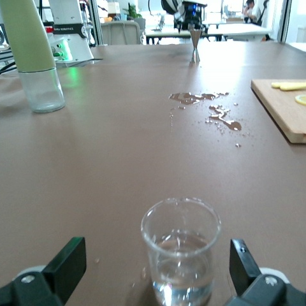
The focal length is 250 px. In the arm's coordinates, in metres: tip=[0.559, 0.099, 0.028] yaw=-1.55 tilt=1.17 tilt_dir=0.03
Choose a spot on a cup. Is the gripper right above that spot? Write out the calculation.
Cup: at (181, 252)
Where the gripper would land: (163, 274)
Gap right in the image ≈ 0.014 m
Gap up in the image ≈ 0.021 m
Image right, in the arm's axes = (cos(yaw), sin(yaw)) = (cos(-1.55), sin(-1.55)) = (0.021, -1.000)
Image up, in the arm's axes = (-sin(yaw), cos(yaw)) = (1.000, 0.021)
Move = gap right × image right + gap up × image up = 0.014 × (0.021, -1.000) + 0.021 × (1.000, 0.021) = (0.021, -0.014) m
Goal = tip + move = (0.559, 0.099) + (0.021, -0.014) = (0.580, 0.085) m
Length of the move = √(0.021² + (-0.014)²) = 0.025 m
Lined up (within 0.02 m)? 0.025 ≥ 0.02, so no
